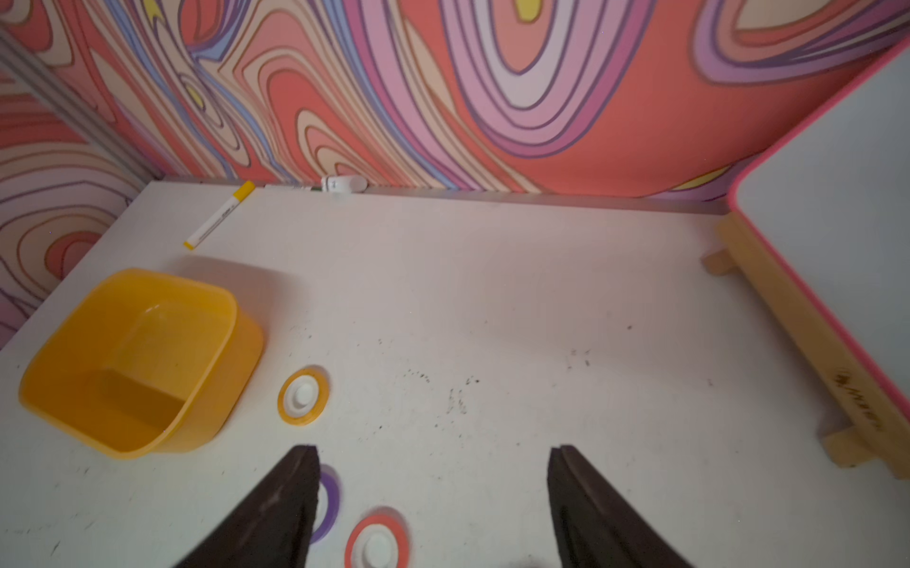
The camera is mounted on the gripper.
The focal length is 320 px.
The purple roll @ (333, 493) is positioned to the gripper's left.
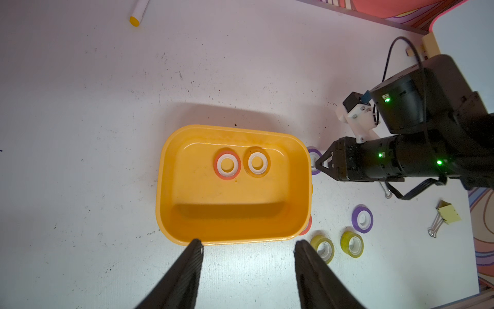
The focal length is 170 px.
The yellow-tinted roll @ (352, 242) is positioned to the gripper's right.
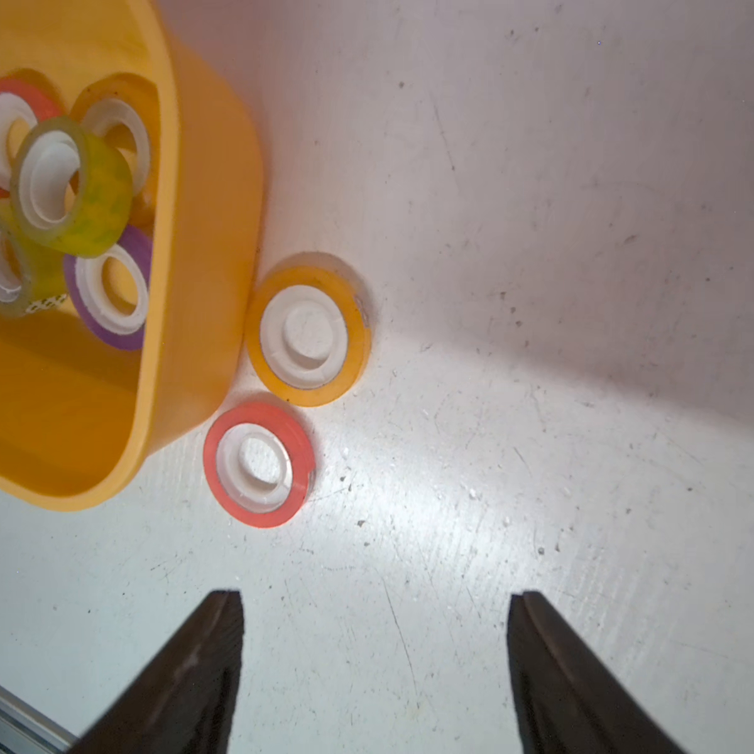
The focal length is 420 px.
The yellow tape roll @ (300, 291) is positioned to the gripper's left.
